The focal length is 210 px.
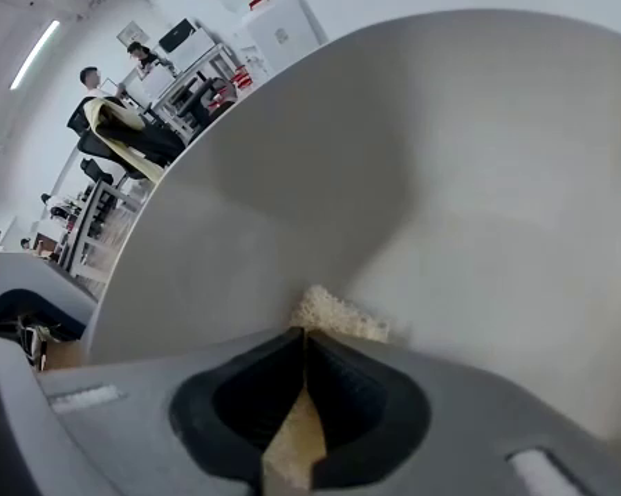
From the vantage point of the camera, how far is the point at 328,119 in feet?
0.324

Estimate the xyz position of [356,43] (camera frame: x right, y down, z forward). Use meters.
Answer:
(0.024, -0.099, 0.074)

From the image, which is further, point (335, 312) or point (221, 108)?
point (221, 108)

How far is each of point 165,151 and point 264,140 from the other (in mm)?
1362

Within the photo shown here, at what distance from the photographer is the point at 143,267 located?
88 mm

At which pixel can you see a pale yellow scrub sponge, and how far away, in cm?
(340, 312), 12.6 cm

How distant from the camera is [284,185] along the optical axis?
112mm

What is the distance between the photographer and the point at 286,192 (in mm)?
114

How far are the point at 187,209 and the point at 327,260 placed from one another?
0.089 meters

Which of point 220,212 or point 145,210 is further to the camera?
point 220,212

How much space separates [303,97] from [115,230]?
13.707 ft

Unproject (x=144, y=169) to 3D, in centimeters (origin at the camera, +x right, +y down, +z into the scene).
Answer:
(-95.0, -43.4, 94.5)

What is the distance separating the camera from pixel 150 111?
1.533 m

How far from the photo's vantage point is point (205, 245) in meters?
0.105

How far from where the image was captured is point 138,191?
242.6 cm

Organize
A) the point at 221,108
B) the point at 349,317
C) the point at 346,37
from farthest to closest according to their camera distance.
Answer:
the point at 221,108
the point at 349,317
the point at 346,37

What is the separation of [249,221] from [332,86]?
85 millimetres

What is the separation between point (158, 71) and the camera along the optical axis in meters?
1.383
